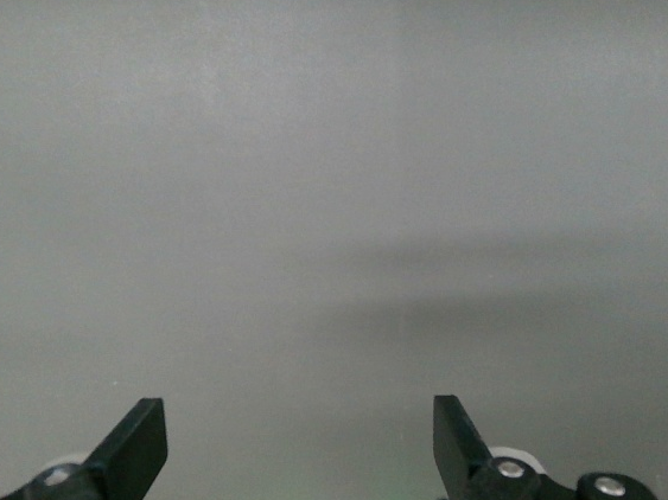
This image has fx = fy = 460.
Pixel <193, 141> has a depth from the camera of 53.1 cm.
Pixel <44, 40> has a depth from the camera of 50.6 cm.
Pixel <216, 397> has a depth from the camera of 60.6 cm.
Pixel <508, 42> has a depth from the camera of 50.6 cm.
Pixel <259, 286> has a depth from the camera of 57.1 cm.
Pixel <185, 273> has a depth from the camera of 56.7 cm.
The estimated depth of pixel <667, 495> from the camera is 64.0 cm.
